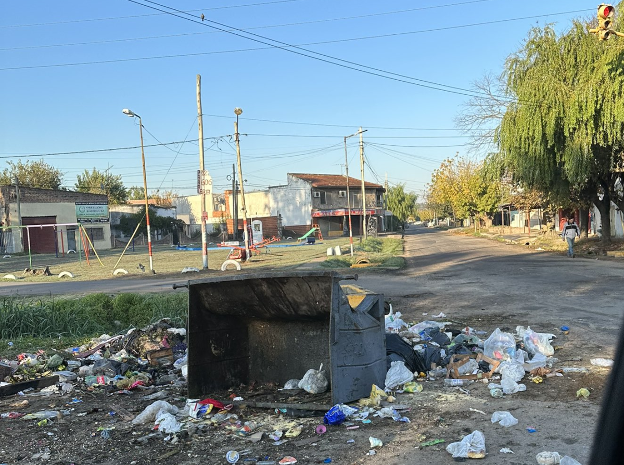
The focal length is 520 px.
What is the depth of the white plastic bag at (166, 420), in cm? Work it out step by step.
Endpoints: (155, 419), (181, 428)
Real size ≈ 25.1 cm
Apparent size = √((181 − 155)² + (428 − 419)²) = 28 px
Depth = focal length × real size ÷ apparent size = 520 × 25.1 ÷ 28 = 466.1 cm
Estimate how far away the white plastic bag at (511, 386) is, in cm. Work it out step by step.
Endpoints: (500, 385), (525, 385)
Real size ≈ 25.8 cm
Apparent size = 525 − 500 = 25 px
Depth = focal length × real size ÷ apparent size = 520 × 25.8 ÷ 25 = 536.6 cm
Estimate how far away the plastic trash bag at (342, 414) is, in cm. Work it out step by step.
Endpoints: (324, 422), (358, 409)
Real size ≈ 33.4 cm
Apparent size = √((358 − 324)² + (422 − 409)²) = 36 px
Depth = focal length × real size ÷ apparent size = 520 × 33.4 ÷ 36 = 482.4 cm
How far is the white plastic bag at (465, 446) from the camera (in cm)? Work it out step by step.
Endpoints: (446, 447), (485, 447)
Real size ≈ 29.5 cm
Apparent size = 485 − 446 = 39 px
Depth = focal length × real size ÷ apparent size = 520 × 29.5 ÷ 39 = 393.3 cm
